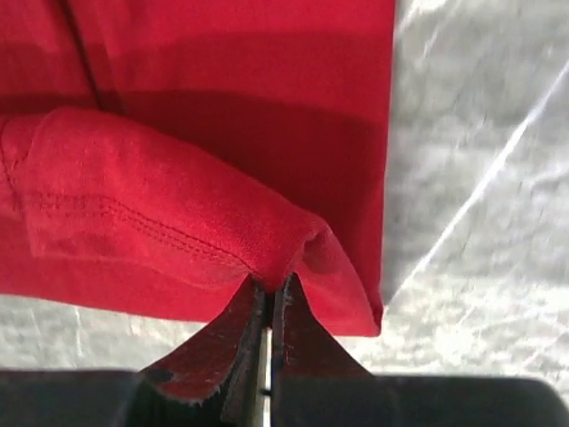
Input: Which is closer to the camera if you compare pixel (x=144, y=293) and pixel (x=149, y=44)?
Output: pixel (x=149, y=44)
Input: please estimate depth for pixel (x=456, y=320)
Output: 0.243 meters
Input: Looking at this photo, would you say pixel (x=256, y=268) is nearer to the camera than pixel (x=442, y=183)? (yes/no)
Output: yes
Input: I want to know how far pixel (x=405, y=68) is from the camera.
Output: 0.184 meters
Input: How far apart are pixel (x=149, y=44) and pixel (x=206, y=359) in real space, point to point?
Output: 0.151 meters
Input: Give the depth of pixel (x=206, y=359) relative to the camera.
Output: 0.083 meters
